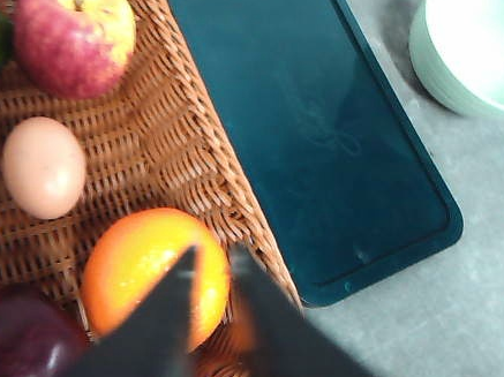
**Would you mind estimating how wide the tan egg at [42, 152] is (centimetres)?**
4.3 centimetres

**How far off is the tan egg at [42, 152] from whoever took this picture (centimetres)?**
28.7 centimetres

**The red-yellow apple at [75, 24] and the orange at [142, 244]: distance (centimetres)?**
12.6 centimetres

